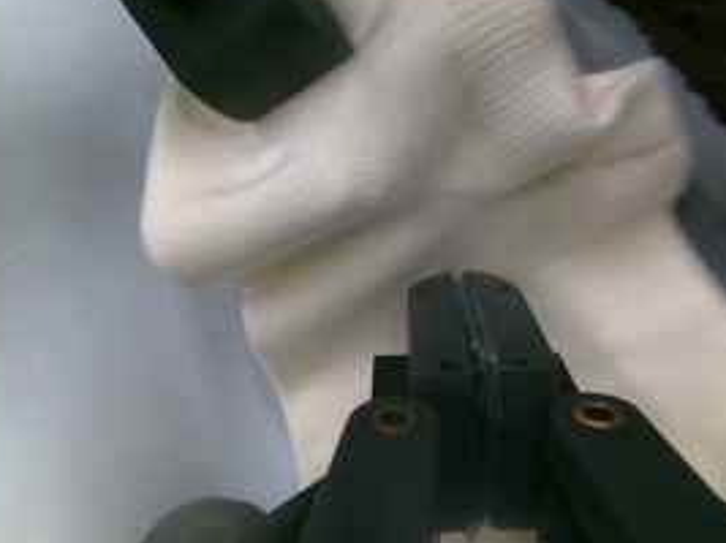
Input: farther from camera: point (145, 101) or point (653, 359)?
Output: point (145, 101)
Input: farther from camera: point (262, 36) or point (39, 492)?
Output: point (39, 492)
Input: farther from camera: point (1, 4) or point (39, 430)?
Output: point (1, 4)
